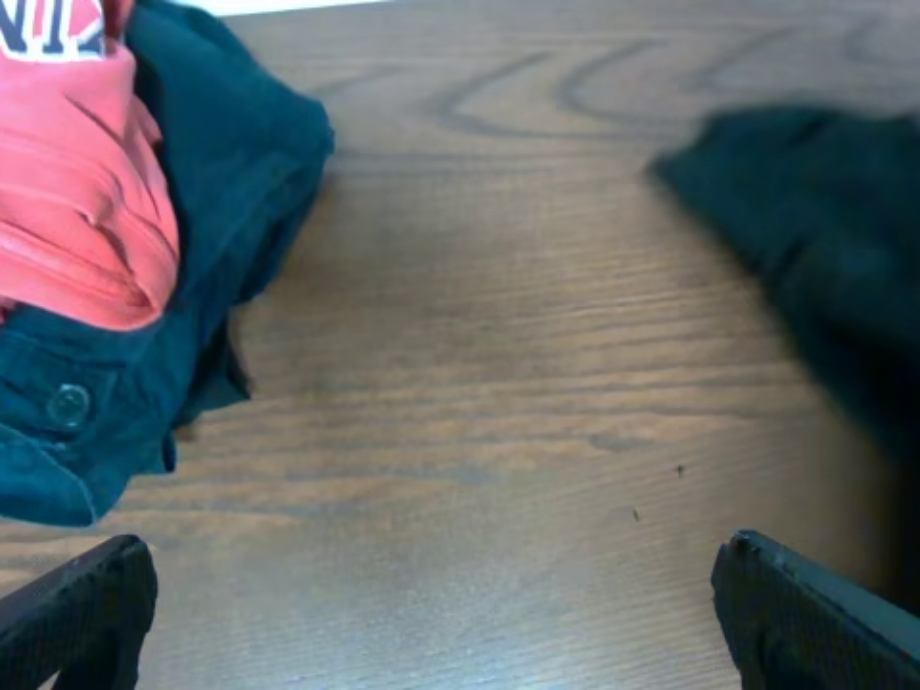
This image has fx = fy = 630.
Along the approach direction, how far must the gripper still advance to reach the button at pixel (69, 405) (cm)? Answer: 13.8
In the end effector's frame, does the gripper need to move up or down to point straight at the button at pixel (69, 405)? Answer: down
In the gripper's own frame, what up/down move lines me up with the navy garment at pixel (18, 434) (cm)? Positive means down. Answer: 6.1
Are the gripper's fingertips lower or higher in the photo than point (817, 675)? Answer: higher
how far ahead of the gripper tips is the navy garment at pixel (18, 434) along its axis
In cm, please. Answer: 12.5
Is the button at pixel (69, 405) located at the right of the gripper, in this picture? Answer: no
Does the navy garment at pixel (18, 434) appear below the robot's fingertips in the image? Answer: no
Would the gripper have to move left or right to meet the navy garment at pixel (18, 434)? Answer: left
